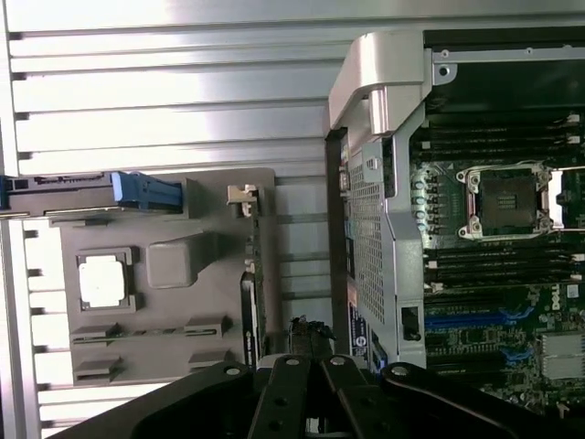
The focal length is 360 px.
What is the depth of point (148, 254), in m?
0.226
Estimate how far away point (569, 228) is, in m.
0.361
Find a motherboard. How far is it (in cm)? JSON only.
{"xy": [498, 178], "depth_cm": 35.8}
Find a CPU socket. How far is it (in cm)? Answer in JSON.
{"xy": [506, 194], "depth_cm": 35.9}
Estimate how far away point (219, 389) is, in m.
0.092
